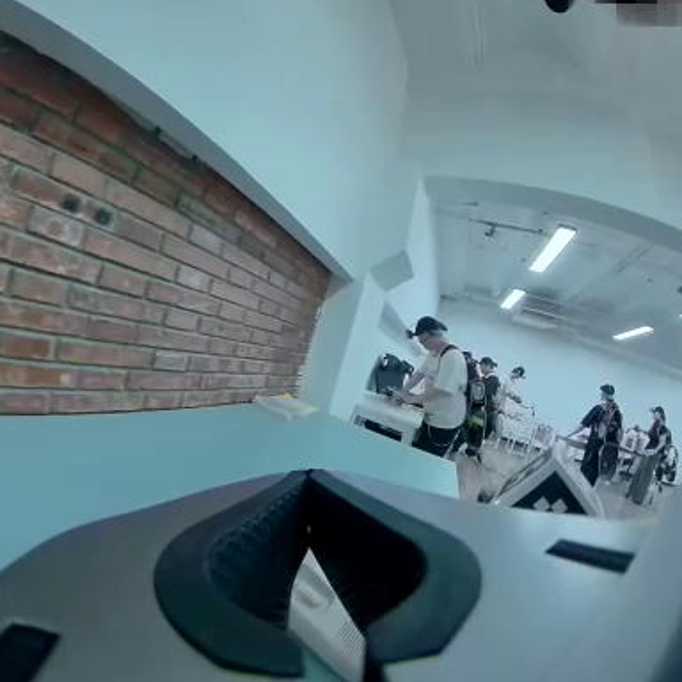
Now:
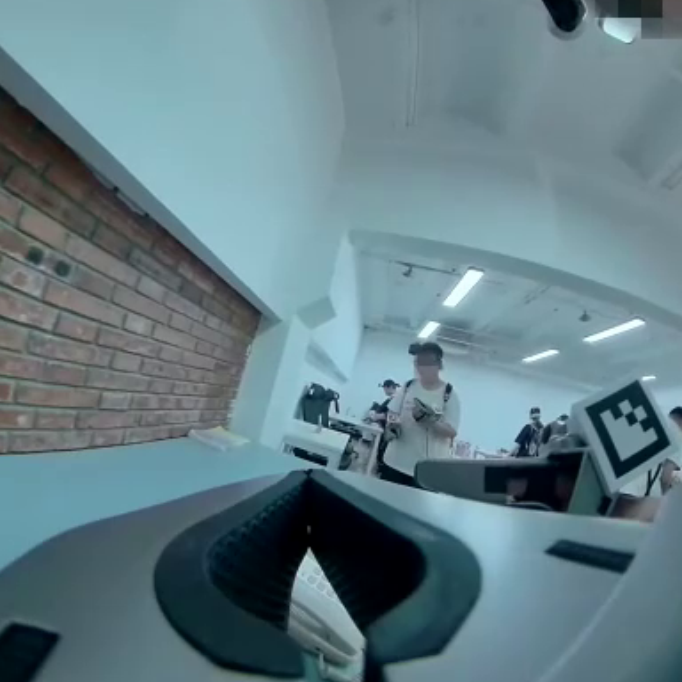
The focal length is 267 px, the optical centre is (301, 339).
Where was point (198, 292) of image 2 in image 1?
[259, 245]
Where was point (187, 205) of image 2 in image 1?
[237, 138]
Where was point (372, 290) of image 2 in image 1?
[450, 254]
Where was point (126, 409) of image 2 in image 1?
[184, 370]
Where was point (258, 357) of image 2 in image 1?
[328, 321]
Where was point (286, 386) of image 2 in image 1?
[358, 354]
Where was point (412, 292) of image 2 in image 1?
[495, 256]
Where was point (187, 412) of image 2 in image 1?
[251, 377]
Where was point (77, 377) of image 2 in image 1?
[125, 334]
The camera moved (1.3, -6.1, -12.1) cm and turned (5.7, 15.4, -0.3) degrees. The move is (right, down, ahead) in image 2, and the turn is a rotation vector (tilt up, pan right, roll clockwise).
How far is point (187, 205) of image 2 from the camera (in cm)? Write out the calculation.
In image 1: (237, 138)
Lens distortion: too large to triangulate
Depth by eye ≈ 63.8 cm
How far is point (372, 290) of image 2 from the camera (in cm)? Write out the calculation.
In image 1: (450, 254)
Lens distortion: too large to triangulate
Depth by eye ≈ 453.1 cm
